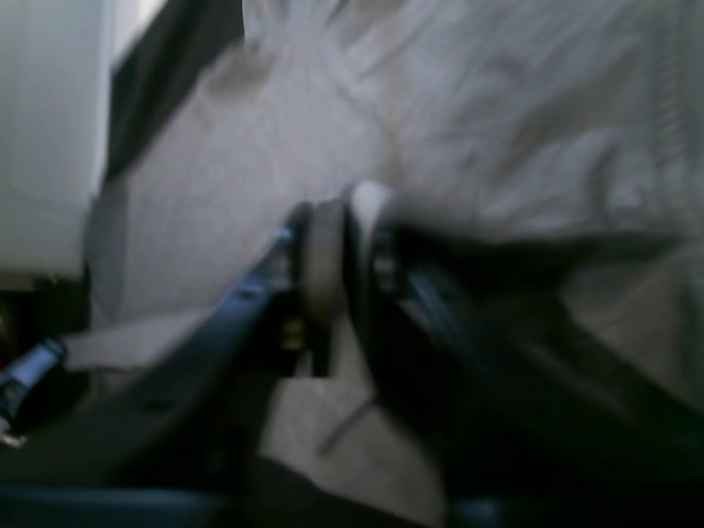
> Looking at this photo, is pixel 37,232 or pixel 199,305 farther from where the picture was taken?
pixel 37,232
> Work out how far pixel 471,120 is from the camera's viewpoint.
205 mm
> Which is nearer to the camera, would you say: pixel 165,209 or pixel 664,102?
pixel 664,102
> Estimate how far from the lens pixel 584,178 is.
163 mm
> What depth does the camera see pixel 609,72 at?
164 mm
